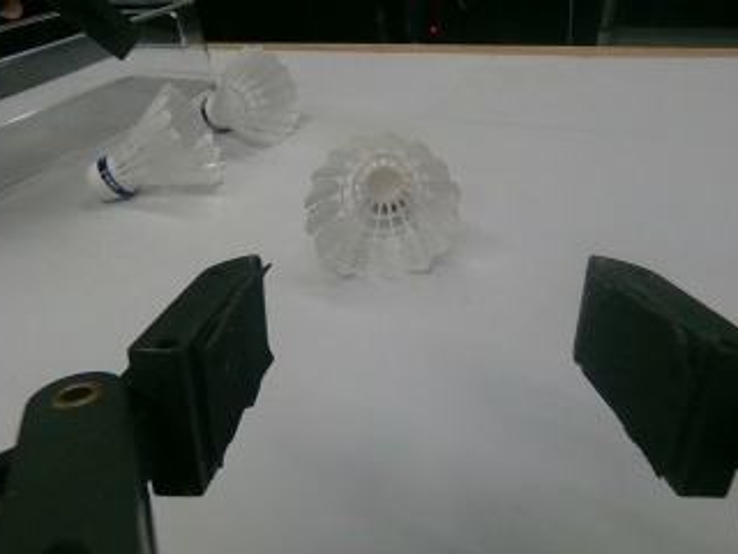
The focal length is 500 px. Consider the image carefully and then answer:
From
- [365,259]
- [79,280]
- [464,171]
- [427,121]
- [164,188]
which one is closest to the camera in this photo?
[365,259]

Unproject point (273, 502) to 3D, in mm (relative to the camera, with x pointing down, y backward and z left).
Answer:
(65, -144, 27)

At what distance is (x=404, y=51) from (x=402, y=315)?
395 millimetres

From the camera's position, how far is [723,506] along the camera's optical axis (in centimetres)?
12.7

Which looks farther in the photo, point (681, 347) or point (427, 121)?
point (427, 121)

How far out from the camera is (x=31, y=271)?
10.43 inches

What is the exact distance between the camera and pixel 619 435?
14.6cm

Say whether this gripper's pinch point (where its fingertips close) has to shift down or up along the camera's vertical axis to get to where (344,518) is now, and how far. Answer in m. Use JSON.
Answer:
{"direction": "down", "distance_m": 0.058}

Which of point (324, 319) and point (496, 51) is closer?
point (324, 319)

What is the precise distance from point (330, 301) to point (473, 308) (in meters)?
0.059

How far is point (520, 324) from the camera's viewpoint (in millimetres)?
187

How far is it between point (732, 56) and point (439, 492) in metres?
0.432

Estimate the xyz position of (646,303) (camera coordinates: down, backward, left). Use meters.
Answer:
(0.004, -0.080, -0.045)

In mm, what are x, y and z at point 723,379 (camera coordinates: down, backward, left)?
(14, -68, -49)

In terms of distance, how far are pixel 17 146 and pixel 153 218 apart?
0.489ft

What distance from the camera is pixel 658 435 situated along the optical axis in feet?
0.257

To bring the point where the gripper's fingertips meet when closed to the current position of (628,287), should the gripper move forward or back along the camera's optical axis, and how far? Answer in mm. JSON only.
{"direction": "back", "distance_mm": 27}

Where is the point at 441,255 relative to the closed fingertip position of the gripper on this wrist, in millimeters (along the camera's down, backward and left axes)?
(-19, -115, -21)

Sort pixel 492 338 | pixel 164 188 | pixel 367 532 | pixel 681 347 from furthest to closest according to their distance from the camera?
pixel 164 188 > pixel 492 338 > pixel 367 532 > pixel 681 347

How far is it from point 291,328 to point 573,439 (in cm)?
11.0

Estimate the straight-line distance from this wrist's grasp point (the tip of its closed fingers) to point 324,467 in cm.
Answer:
6.7

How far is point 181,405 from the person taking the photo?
0.233 feet

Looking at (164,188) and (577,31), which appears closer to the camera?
(164,188)

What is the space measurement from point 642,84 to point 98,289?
0.381m

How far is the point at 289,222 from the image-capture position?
0.876 ft

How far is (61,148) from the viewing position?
0.384m

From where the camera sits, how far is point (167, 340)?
72 mm
